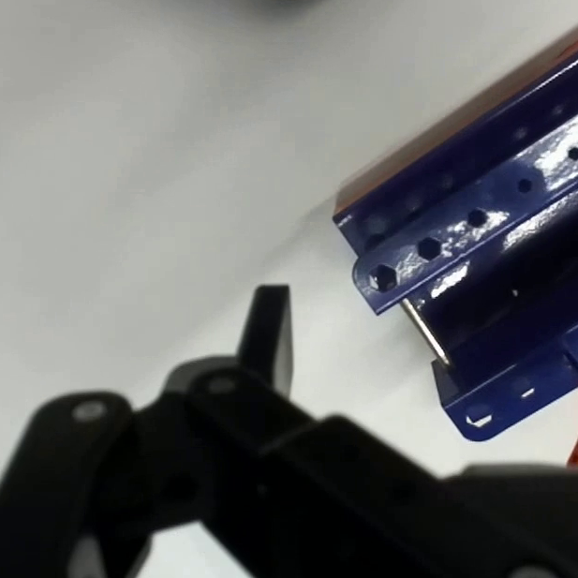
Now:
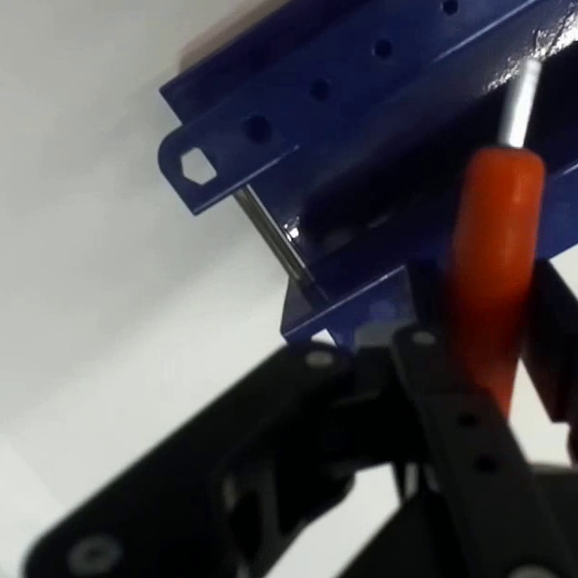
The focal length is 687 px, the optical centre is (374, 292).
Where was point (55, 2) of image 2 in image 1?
[247, 154]
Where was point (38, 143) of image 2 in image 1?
[224, 263]
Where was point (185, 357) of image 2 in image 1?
hidden
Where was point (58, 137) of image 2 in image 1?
[240, 257]
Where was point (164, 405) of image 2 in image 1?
hidden
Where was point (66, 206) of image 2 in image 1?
[242, 313]
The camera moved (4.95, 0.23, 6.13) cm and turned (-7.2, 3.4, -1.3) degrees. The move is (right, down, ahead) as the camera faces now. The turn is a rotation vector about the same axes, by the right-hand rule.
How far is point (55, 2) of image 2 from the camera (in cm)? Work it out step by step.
In image 1: (247, 154)
Lens distortion: small
Corrected for the turn = (247, 154) rotated by (7.2, -3.4, 1.3) degrees = (203, 55)
Disparity in x = 203 − 55 = 148 px
Pixels from centre = 203 − 374 = -171 px
Depth = (focal length × move right − pixels from centre × move ahead) ÷ disparity = (687 × 4.95 − (-171) × 6.13) ÷ 148 = (3400.65 − (-1048.23)) ÷ 148 = 4448.88 ÷ 148 = 30.1 cm
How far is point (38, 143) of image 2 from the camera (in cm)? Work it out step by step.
In image 1: (224, 263)
Lens distortion: small
Corrected for the turn = (224, 263) rotated by (7.2, -3.4, 1.3) degrees = (180, 170)
Disparity in x = 180 − 38 = 142 px
Pixels from centre = 180 − 374 = -194 px
Depth = (focal length × move right − pixels from centre × move ahead) ÷ disparity = (687 × 4.95 − (-194) × 6.13) ÷ 142 = (3400.65 − (-1189.22)) ÷ 142 = 4589.87 ÷ 142 = 32.3 cm
